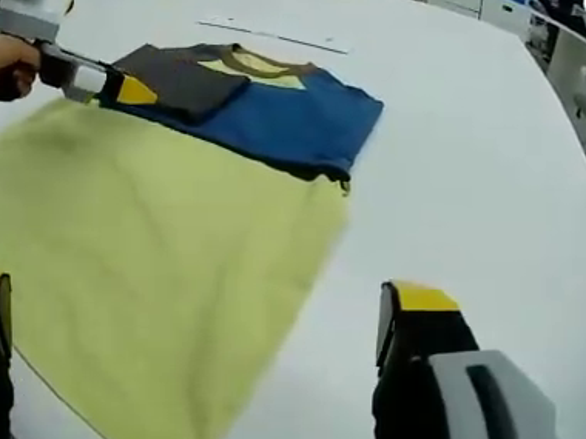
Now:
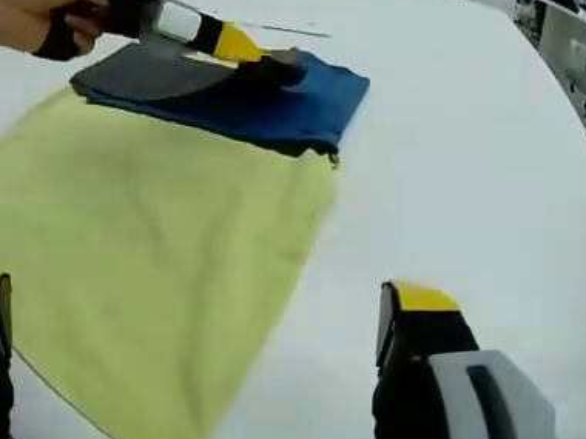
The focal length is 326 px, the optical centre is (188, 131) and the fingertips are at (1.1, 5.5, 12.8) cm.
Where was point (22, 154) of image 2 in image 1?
[28, 154]
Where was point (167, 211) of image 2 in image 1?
[174, 223]
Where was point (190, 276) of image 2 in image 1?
[197, 291]
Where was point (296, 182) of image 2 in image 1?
[308, 207]
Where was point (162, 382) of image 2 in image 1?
[165, 391]
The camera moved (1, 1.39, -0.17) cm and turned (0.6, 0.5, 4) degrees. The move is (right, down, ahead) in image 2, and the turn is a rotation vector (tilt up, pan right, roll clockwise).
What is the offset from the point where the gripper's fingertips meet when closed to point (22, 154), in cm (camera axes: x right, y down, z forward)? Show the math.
In image 1: (28, 154)
Lens distortion: noticeable, but triangulation still works here
Without the rotation = (28, 154) rotated by (-0.6, -0.5, -4) degrees = (26, 169)
Shift in y = 169 - 154 = 15 px
Pixels from centre = 169 - 131 = 38 px
Depth = (focal length * move down - pixels from centre * move ahead) / shift = (326 * 1.39 - 38 * (-0.17)) / 15 = (453.14 - (-6.46)) / 15 = 459.6 / 15 = 30.6 cm
Right of the camera ≈ -17.2 cm
Down from the camera ≈ 2.4 cm
Offset = (right, down, depth) - fingertips = (-17.2, 2.4, 30.6) - (1.1, 5.5, 12.8) = (-18.3, -3.1, 17.8) cm
Between the fingers? no
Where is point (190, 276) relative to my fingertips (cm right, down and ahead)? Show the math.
In image 1: (197, 291)
Lens distortion: too large to triangulate
Depth ≈ 18.1 cm
Right of the camera ≈ 0.1 cm
Down from the camera ≈ 8.6 cm
Offset = (right, down, depth) - fingertips = (0.1, 8.6, 18.1) - (1.1, 5.5, 12.8) = (-1.0, 3.1, 5.3) cm
Between the fingers? no
